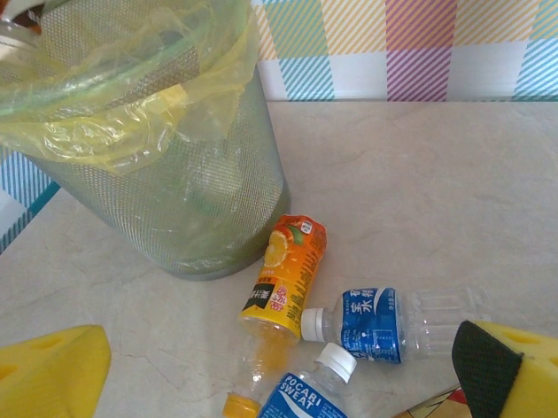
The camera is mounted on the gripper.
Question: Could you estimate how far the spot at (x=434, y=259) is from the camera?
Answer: 375mm

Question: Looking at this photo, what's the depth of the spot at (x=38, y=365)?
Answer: 68mm

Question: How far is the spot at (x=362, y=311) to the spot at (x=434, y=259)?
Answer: 126mm

